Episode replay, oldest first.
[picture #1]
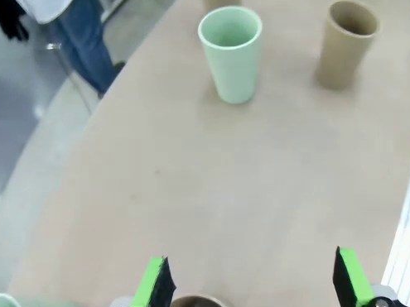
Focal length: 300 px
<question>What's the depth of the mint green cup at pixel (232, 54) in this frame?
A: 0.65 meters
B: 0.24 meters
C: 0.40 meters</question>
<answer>C: 0.40 meters</answer>
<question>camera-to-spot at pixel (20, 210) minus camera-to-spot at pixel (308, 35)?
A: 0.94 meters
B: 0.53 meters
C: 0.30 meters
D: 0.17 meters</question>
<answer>A: 0.94 meters</answer>
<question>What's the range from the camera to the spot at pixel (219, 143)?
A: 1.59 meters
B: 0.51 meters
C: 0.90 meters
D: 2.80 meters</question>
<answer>B: 0.51 meters</answer>
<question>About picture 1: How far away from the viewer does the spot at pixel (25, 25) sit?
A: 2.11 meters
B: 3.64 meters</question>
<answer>A: 2.11 meters</answer>
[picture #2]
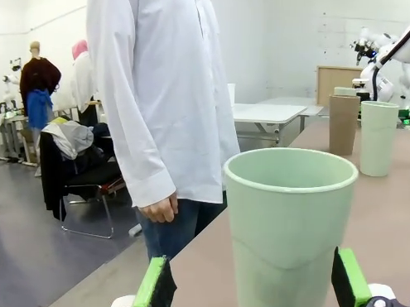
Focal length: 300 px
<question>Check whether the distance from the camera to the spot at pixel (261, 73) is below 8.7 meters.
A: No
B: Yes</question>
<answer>B: Yes</answer>
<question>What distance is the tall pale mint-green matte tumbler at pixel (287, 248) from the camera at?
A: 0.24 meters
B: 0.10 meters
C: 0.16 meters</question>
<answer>C: 0.16 meters</answer>
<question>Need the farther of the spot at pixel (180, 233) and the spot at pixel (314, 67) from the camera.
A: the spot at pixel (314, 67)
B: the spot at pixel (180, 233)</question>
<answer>A: the spot at pixel (314, 67)</answer>
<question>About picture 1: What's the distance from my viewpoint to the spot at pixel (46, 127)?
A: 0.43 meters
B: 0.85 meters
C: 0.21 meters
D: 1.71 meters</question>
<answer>D: 1.71 meters</answer>
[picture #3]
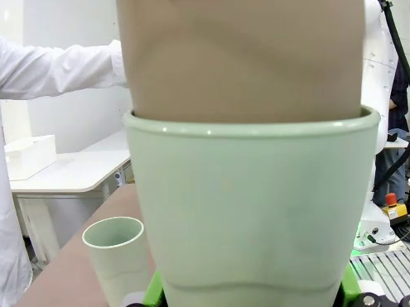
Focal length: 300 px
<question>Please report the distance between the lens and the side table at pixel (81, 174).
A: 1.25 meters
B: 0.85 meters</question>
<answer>A: 1.25 meters</answer>
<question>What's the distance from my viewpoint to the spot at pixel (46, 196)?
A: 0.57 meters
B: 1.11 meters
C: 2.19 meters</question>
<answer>B: 1.11 meters</answer>
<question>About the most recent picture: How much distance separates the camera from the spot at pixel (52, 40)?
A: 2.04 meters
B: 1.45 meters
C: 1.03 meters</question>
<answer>A: 2.04 meters</answer>
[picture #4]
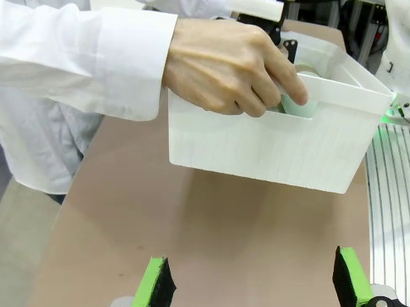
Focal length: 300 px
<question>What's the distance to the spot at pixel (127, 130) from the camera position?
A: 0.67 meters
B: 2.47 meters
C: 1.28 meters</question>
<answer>A: 0.67 meters</answer>
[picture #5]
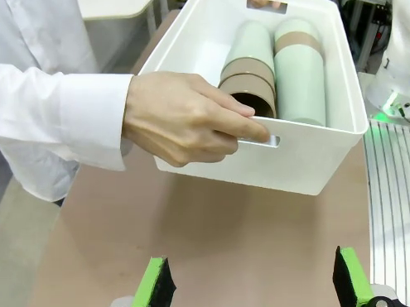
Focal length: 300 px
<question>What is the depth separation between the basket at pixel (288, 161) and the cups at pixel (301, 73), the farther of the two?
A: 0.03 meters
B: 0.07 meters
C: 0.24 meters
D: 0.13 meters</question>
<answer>B: 0.07 meters</answer>
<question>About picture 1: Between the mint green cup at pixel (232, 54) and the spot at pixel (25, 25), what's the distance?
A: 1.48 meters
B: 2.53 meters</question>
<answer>B: 2.53 meters</answer>
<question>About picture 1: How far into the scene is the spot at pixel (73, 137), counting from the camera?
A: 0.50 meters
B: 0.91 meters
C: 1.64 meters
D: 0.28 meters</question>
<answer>C: 1.64 meters</answer>
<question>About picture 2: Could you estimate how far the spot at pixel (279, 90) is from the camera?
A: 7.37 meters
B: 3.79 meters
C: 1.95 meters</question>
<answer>B: 3.79 meters</answer>
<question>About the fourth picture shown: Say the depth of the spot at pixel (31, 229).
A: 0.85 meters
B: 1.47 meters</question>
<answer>B: 1.47 meters</answer>
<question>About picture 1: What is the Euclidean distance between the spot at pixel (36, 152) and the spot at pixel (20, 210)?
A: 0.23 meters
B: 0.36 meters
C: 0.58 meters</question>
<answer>B: 0.36 meters</answer>
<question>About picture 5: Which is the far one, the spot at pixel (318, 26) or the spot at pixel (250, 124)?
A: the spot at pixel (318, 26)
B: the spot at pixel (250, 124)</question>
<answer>A: the spot at pixel (318, 26)</answer>
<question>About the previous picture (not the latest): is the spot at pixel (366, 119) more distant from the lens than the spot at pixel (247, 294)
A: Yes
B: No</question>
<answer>B: No</answer>
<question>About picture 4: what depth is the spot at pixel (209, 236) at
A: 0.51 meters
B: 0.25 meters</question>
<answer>A: 0.51 meters</answer>
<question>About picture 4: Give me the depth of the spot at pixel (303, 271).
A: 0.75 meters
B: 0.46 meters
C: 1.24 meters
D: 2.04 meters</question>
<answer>B: 0.46 meters</answer>
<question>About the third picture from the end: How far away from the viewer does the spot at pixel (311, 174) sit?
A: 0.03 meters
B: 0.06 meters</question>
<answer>B: 0.06 meters</answer>
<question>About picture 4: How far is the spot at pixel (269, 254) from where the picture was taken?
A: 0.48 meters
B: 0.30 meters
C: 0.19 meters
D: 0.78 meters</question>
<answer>A: 0.48 meters</answer>
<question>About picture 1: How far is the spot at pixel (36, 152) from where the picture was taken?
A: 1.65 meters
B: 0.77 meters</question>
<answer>A: 1.65 meters</answer>
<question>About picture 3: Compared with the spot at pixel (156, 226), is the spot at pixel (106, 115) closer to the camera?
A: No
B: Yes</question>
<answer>A: No</answer>
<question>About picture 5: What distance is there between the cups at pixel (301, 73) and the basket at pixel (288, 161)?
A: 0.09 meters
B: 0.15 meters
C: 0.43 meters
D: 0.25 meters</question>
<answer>B: 0.15 meters</answer>
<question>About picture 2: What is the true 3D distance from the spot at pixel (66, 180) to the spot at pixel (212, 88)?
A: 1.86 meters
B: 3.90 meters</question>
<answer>A: 1.86 meters</answer>
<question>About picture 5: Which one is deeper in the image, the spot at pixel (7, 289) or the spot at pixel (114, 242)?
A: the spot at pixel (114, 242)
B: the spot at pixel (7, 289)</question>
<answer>B: the spot at pixel (7, 289)</answer>
